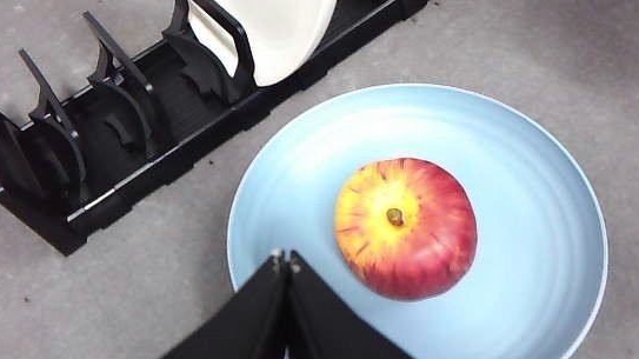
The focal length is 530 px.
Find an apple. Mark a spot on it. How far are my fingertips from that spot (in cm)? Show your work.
Where the fingertips would meet: pixel (285, 268), depth ≈ 13.3 cm
Apple: pixel (406, 233), depth ≈ 25.1 cm
Ahead = object depth - fingertip depth = 25.1 - 13.3 = 11.8 cm
Right of the fingertips ≈ 5.7 cm
Down from the fingertips ≈ 0.7 cm
Distance = sqrt(ahead^2 + right^2 + down^2) = sqrt(11.8^2 + 5.7^2 + 0.7^2) = 13.1 cm
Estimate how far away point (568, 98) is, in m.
0.35
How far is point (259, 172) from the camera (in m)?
0.34
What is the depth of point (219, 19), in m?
0.36
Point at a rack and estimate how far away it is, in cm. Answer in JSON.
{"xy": [94, 151], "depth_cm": 38.8}
